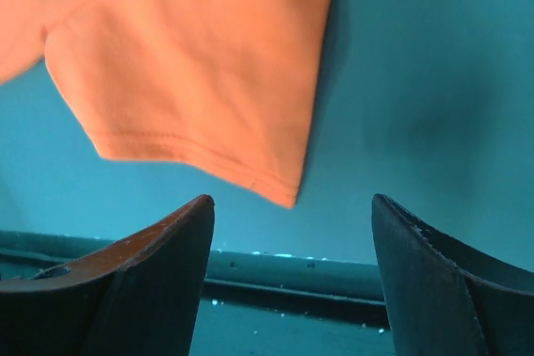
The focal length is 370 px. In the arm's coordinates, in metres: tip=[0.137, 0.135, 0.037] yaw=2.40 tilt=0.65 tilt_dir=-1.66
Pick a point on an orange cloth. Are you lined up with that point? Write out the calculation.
Orange cloth: at (176, 30)
Where the gripper would land, going straight down: (321, 171)
Gap right in the picture ≈ -0.067 m
Gap up in the picture ≈ 0.063 m
Picture right, in the arm's axes = (cos(yaw), sin(yaw)) = (cos(2.40), sin(2.40)) = (-0.737, 0.675)
Picture up, in the arm's axes = (-sin(yaw), cos(yaw)) = (-0.675, -0.737)
Move = gap right × picture right + gap up × picture up = -0.067 × (-0.737, 0.675) + 0.063 × (-0.675, -0.737) = (0.007, -0.092) m
Goal = tip + move = (0.137, 0.135) + (0.007, -0.092) = (0.144, 0.043) m
Distance to move = √(0.007² + (-0.092)²) = 0.092 m
Lined up (within 0.02 m)? 0.092 ≥ 0.02, so no
